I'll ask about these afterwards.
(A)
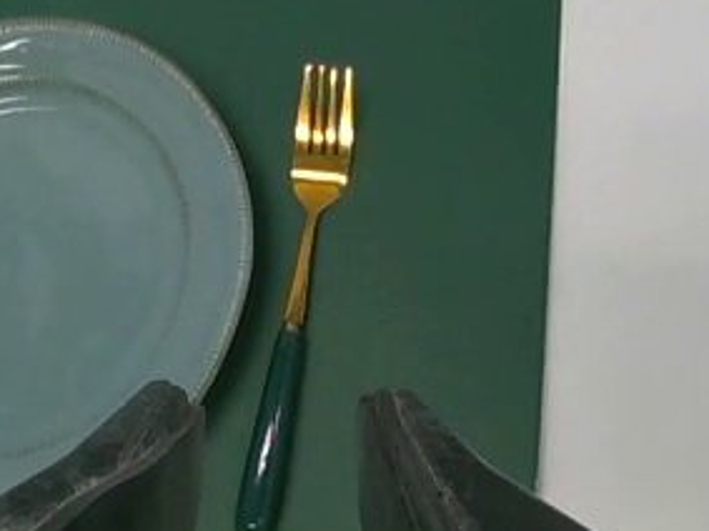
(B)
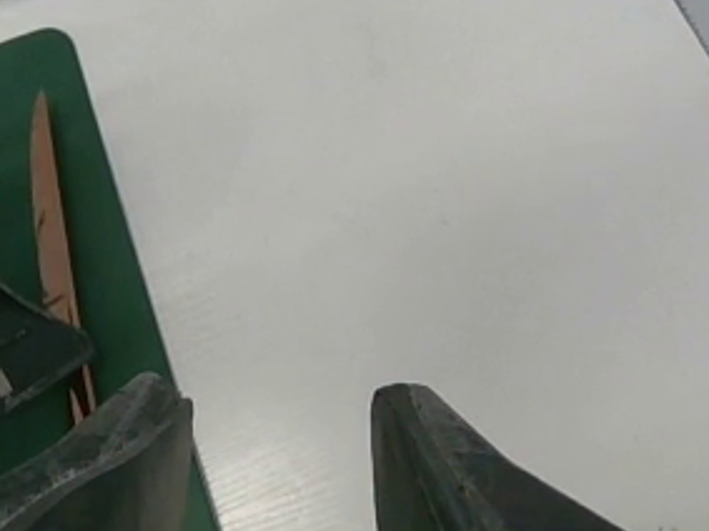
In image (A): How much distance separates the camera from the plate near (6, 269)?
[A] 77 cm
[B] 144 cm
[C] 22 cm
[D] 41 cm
D
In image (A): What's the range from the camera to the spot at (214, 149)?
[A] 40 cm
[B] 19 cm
A
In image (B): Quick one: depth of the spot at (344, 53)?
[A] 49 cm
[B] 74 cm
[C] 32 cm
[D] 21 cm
A
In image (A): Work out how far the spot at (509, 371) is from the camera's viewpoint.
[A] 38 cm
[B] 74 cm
A
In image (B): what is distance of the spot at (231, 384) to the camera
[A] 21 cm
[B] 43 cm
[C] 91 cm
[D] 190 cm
B
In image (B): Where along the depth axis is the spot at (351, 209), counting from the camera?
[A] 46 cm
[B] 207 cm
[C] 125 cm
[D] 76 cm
A
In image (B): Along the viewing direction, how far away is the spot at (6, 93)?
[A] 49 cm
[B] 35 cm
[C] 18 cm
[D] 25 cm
A
